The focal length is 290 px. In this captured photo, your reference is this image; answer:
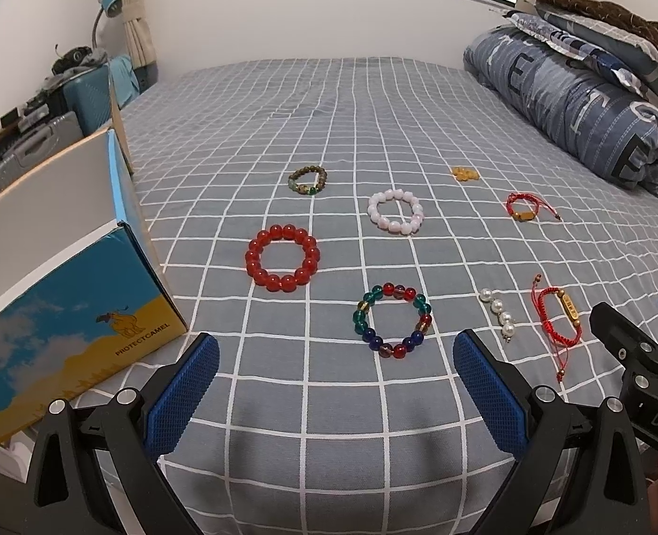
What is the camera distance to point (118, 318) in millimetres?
160

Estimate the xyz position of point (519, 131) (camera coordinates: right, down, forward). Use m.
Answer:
(0.524, -0.368, 0.606)

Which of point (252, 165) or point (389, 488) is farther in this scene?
point (252, 165)

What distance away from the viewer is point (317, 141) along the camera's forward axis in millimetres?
478

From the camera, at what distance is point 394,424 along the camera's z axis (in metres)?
0.159

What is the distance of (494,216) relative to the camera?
31.1 cm

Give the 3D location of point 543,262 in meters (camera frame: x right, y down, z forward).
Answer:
(0.237, -0.003, 0.258)

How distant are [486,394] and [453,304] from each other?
15.7 centimetres

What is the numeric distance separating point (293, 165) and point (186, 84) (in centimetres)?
91.0

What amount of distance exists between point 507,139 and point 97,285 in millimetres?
770

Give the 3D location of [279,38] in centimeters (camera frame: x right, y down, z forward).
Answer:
(-21.4, -94.7, 91.7)

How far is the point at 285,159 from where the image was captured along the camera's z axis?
0.422m

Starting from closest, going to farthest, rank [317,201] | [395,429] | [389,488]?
[389,488] < [395,429] < [317,201]

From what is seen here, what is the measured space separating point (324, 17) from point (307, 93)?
49.2 cm

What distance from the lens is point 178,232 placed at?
0.295 meters

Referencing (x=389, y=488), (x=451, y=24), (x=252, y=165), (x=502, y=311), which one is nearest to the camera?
(x=389, y=488)

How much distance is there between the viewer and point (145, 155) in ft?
1.616

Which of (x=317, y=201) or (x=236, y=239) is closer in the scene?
(x=236, y=239)

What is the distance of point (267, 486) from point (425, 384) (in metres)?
0.122

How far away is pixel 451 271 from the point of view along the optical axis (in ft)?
0.827

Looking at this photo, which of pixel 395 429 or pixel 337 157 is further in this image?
pixel 337 157

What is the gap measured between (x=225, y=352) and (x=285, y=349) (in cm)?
4.5

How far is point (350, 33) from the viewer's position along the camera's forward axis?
0.899m
